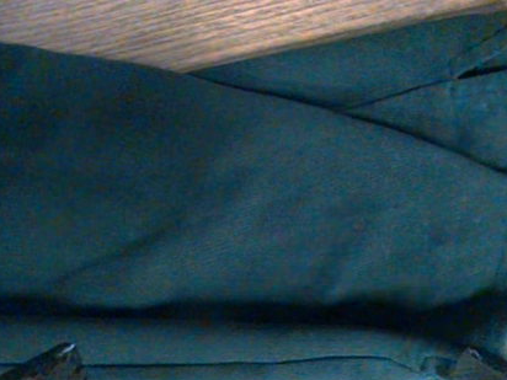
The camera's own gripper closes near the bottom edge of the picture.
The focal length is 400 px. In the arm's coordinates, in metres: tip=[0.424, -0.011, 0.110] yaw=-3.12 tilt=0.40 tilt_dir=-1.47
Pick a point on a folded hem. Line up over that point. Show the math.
Folded hem: pixel (249, 346)
Spot straight below the gripper: (277, 279)
Offset right in the picture ≈ -0.015 m
Offset up in the picture ≈ -0.034 m
Picture right, in the arm's axes = (cos(yaw), sin(yaw)) = (cos(-3.12), sin(-3.12)) = (-1.000, -0.022)
Picture up, in the arm's axes = (-sin(yaw), cos(yaw)) = (0.022, -1.000)
Move = offset right × picture right + offset up × picture up = -0.015 × (-1.000, -0.022) + (-0.034) × (0.022, -1.000) = (0.014, 0.034) m
New position = tip + move = (0.424, -0.011) + (0.014, 0.034) = (0.438, 0.023) m
Length of the move = √(0.014² + 0.034²) = 0.037 m
Already lined up (within 0.02 m)? 0.037 ≥ 0.02, so no
